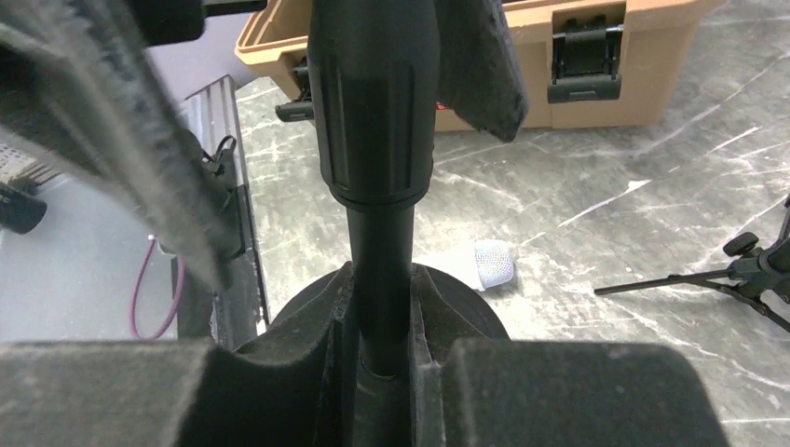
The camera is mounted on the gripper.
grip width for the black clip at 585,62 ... 50 millimetres
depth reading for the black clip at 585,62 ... 325 millimetres
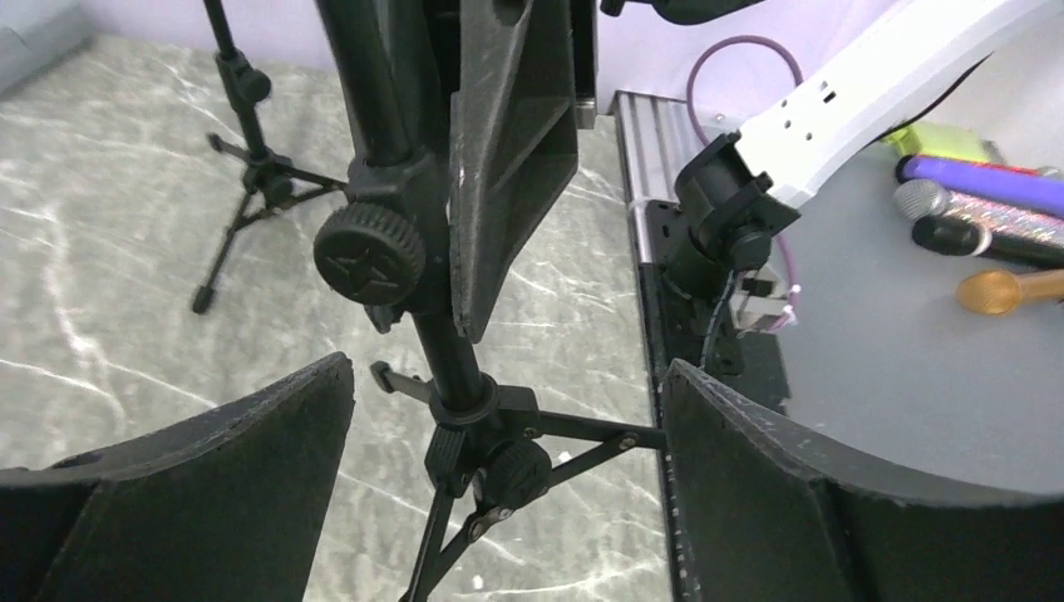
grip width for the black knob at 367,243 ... 21 millimetres
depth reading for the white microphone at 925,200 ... 614 millimetres
